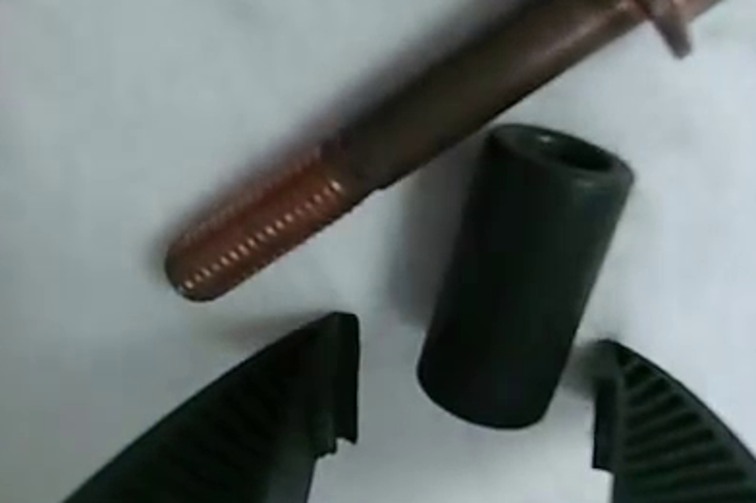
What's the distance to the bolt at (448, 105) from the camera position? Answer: Close to 11 centimetres.
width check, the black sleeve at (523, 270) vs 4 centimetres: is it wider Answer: No.
